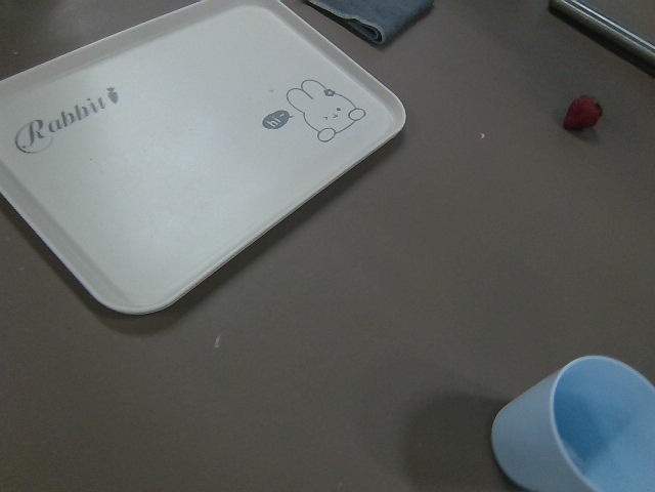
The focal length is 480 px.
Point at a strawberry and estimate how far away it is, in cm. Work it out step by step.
Pixel: (585, 112)
Edge pixels: (569, 108), (596, 121)
Span in the image = sqrt((596 - 569)^2 + (121 - 108)^2) = 30 px
Real span: about 3.0 cm
Distance = focal length * real span / span in the image = 480 * 3.0 / 30 = 48.0 cm
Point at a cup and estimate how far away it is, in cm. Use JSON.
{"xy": [578, 433], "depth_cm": 30.2}
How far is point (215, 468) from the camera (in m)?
0.271
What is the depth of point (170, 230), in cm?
33.6
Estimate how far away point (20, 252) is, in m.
0.307
